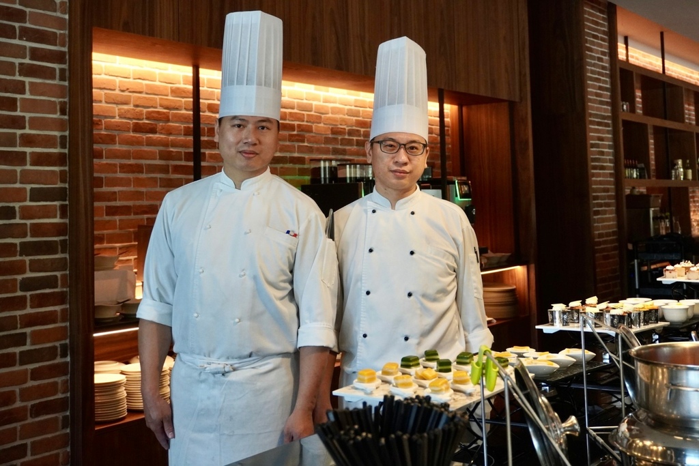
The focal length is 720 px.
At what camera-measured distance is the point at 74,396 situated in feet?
9.36

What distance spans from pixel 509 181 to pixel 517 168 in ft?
0.38

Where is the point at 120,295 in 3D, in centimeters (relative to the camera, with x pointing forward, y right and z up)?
(321, -101, -28)

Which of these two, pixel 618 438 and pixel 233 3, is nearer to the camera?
pixel 618 438

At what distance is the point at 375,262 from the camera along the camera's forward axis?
8.63ft

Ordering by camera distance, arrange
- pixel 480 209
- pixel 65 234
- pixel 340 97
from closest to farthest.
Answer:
pixel 65 234 < pixel 340 97 < pixel 480 209

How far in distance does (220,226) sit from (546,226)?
4752 mm

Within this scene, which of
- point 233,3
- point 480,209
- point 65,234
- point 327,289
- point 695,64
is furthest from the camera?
point 695,64

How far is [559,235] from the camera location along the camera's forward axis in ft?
21.2

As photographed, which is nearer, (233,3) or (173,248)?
(173,248)

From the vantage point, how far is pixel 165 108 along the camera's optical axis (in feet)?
12.9

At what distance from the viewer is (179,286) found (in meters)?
2.30

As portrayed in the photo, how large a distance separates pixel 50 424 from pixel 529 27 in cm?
544

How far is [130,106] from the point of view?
3.77m

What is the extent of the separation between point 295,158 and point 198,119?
868 mm

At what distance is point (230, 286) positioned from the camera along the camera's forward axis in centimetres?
224

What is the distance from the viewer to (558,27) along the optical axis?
21.2 ft

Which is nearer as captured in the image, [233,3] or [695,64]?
[233,3]

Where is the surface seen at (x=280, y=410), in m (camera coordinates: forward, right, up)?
(2.25, -0.22, -0.55)

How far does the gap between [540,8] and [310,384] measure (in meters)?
5.33

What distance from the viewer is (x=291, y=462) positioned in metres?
1.58

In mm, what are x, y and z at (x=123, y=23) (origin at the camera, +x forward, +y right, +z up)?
(3119, -975, 903)

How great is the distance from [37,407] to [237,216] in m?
1.19
